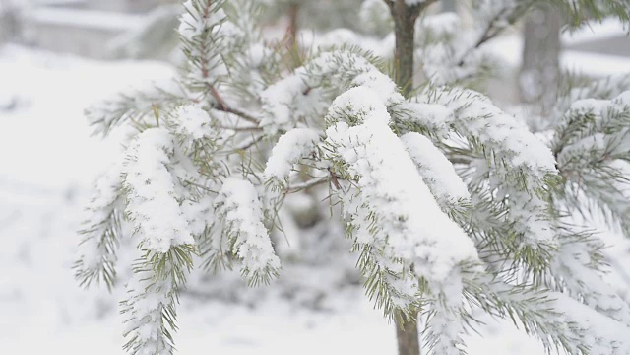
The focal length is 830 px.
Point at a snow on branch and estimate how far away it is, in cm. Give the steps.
Pixel: (322, 88)
Edges: (263, 109), (377, 68)
Size in pixels = √((377 − 263)² + (109 − 68)²) = 121 px
Actual size ≈ 17.3 cm
Depth = focal length × actual size / size in pixels = 830 × 17.3 / 121 = 118.7 cm
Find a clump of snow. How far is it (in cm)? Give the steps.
Pixel: (393, 196)
Edges: (336, 100), (452, 297)
Size in pixels = √((452 − 336)² + (297 − 100)²) = 229 px
Actual size ≈ 23.4 cm
Depth = focal length × actual size / size in pixels = 830 × 23.4 / 229 = 84.8 cm
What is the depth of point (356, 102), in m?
0.998
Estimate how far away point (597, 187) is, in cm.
123.8
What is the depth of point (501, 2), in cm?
146.4
